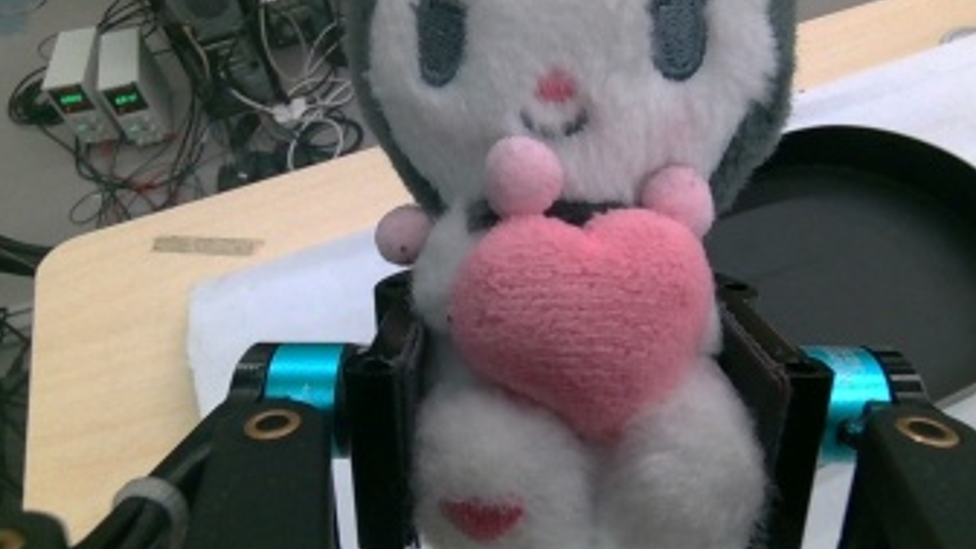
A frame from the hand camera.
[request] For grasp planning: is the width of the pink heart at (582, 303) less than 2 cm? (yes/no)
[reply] no
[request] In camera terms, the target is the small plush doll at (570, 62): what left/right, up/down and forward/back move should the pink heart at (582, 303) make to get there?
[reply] 0.1 cm left, 3.2 cm up, 0.7 cm forward
